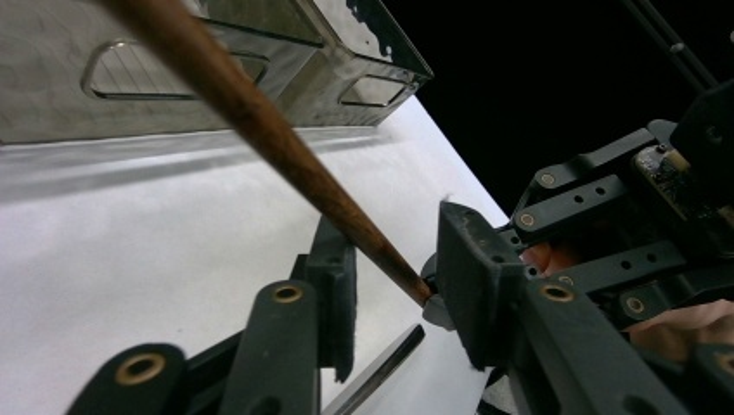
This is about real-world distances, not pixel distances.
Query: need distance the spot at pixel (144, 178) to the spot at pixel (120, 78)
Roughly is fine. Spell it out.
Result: Fifty millimetres
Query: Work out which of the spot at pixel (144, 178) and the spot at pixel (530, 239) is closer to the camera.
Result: The spot at pixel (530, 239)
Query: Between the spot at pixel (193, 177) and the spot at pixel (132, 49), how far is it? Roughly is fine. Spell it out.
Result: Seventy-five millimetres
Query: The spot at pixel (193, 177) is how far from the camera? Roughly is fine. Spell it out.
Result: Two hundred millimetres
